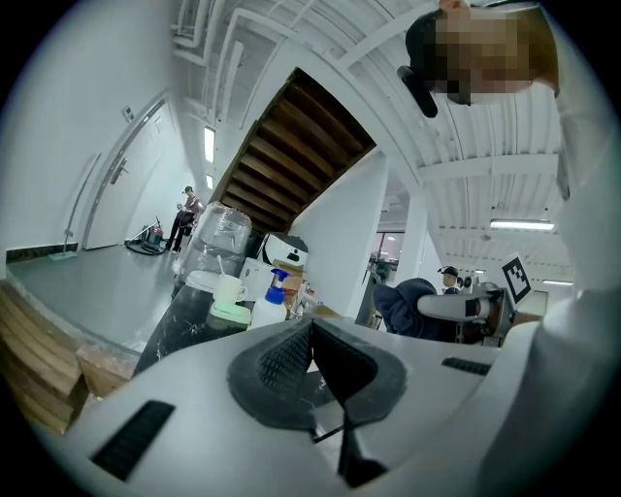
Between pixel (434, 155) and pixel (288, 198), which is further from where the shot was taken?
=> pixel (288, 198)
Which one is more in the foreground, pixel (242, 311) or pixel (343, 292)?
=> pixel (242, 311)
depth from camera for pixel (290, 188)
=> roughly 2.09 metres
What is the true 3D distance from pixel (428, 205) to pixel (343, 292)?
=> roughly 2.06 metres
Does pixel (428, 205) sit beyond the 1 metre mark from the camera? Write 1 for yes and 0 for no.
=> 1
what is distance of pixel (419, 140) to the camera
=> roughly 1.31 metres
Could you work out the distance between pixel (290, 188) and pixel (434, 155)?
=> roughly 2.07 metres
